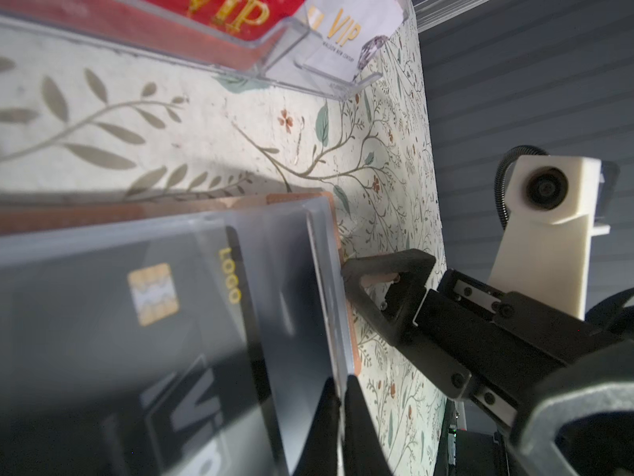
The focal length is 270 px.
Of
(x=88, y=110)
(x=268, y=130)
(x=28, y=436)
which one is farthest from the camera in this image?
(x=268, y=130)

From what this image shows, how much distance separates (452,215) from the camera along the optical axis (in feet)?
2.038

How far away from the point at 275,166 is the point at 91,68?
0.215ft

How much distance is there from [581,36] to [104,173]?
0.781m

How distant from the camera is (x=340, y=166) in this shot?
18.1 centimetres

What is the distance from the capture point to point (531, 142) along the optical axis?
0.528m

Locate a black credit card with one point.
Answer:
(191, 297)

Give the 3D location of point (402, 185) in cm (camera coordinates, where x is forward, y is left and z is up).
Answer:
(32.0, -10.6, 6.0)

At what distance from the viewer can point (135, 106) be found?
0.077 m

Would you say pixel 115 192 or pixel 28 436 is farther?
pixel 115 192

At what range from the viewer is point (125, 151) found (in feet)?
0.242

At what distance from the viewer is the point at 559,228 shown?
0.426ft

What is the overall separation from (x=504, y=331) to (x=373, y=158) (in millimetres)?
161

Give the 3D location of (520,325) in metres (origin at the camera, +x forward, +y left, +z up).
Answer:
(0.131, -0.107, -0.043)

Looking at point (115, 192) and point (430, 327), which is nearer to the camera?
point (115, 192)

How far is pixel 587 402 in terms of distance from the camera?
0.069m

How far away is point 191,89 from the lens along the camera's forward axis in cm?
9.2

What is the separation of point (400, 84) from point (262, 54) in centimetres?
32.7
